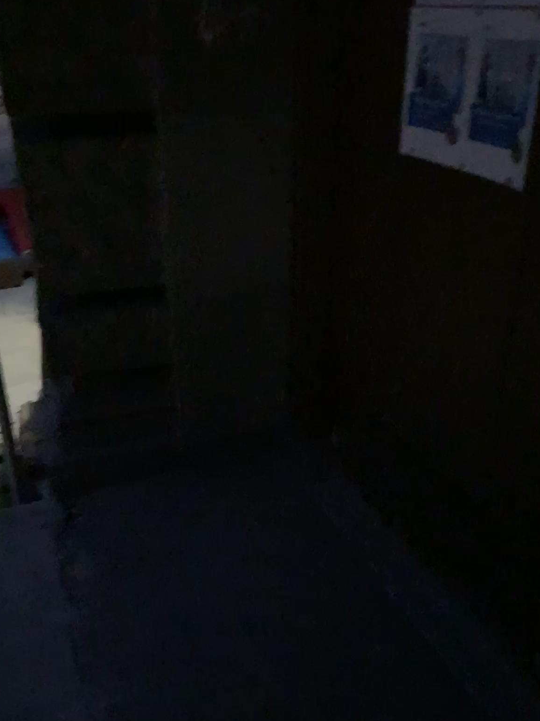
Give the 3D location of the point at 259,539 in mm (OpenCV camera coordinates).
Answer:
(-29, 532, 2203)

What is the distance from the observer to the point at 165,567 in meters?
2.10

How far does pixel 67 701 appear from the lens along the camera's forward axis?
1.71 metres

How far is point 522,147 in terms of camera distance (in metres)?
1.36

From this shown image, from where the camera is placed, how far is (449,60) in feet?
5.09

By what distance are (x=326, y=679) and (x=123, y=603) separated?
0.58m

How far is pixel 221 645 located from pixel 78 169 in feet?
4.36

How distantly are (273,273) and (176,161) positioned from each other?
46cm

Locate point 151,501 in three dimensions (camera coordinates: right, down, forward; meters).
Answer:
(-0.38, 0.45, 2.38)

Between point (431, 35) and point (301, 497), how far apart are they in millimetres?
1406

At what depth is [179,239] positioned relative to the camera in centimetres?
220

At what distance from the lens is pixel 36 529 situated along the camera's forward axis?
7.46ft

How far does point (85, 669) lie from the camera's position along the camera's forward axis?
1.79 meters

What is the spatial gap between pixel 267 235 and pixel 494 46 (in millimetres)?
977

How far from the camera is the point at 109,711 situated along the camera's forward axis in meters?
1.68

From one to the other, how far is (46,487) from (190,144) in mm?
1192

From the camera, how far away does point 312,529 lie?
2.24 metres

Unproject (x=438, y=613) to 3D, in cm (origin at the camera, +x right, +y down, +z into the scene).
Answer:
(43, 65, 190)
